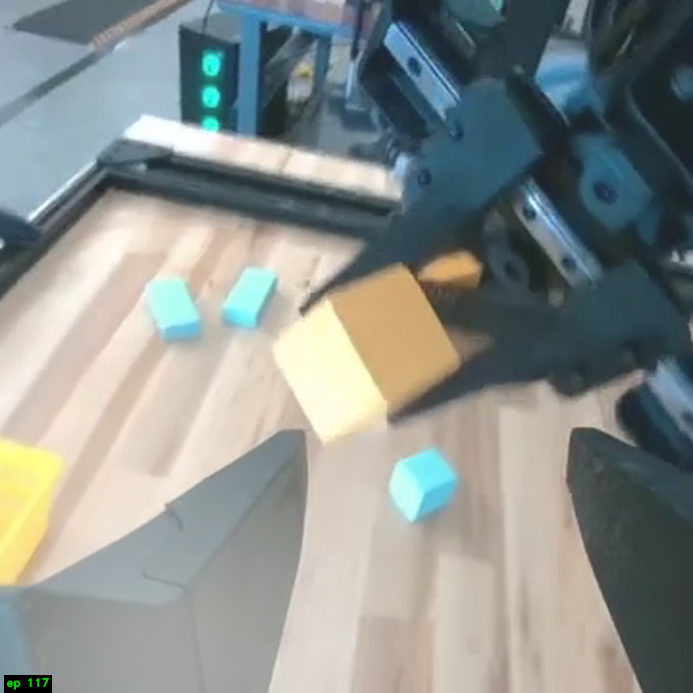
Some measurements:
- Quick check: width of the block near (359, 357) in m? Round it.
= 0.04
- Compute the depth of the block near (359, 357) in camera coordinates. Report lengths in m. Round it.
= 0.14
